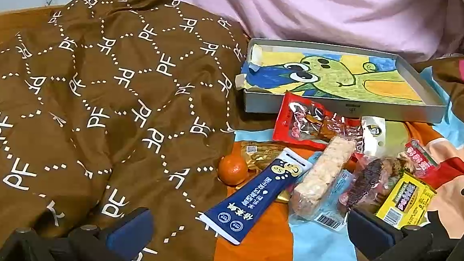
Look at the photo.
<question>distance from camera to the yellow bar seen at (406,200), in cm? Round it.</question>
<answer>31</answer>
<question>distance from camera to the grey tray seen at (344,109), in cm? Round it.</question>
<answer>44</answer>
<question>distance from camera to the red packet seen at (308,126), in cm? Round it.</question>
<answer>42</answer>
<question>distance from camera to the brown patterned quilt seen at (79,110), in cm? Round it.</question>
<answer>33</answer>
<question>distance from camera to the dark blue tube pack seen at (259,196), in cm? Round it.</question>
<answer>31</answer>
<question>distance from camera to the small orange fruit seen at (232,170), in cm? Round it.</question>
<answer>35</answer>
